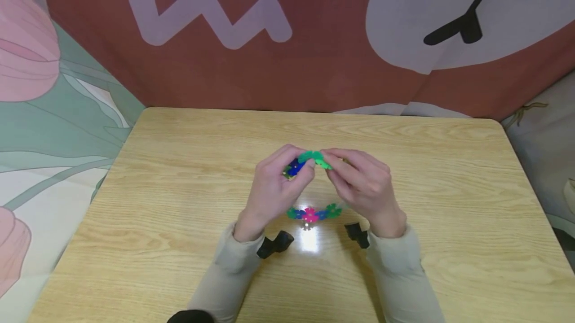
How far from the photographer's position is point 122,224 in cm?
47.6

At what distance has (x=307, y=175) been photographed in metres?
0.268

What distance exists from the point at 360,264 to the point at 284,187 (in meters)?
0.277

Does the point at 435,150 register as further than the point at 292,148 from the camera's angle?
Yes

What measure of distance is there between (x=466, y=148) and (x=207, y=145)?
650 millimetres

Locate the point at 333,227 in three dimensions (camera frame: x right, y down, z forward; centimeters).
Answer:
(10.1, 15.5, 45.2)

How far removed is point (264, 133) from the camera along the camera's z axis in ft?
1.884

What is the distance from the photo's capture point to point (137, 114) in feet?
2.019

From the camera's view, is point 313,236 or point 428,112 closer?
point 313,236

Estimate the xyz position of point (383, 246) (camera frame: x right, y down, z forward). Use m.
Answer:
(0.132, 0.127, 0.286)

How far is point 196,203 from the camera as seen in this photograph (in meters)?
0.486

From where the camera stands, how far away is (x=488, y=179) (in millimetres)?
476

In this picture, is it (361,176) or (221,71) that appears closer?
(361,176)

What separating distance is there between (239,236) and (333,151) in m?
0.178

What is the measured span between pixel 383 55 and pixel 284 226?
0.438 m

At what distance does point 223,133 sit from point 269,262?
374mm

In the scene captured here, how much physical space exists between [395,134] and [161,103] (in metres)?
0.657

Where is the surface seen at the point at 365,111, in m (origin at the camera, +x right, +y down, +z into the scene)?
(0.220, -0.154, 0.585)

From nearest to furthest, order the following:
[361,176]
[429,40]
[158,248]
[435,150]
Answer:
[361,176]
[429,40]
[158,248]
[435,150]

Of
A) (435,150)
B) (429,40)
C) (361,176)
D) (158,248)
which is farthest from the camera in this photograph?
(435,150)

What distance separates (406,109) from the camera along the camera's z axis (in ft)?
1.825

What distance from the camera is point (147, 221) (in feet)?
1.561

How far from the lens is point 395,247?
0.922ft
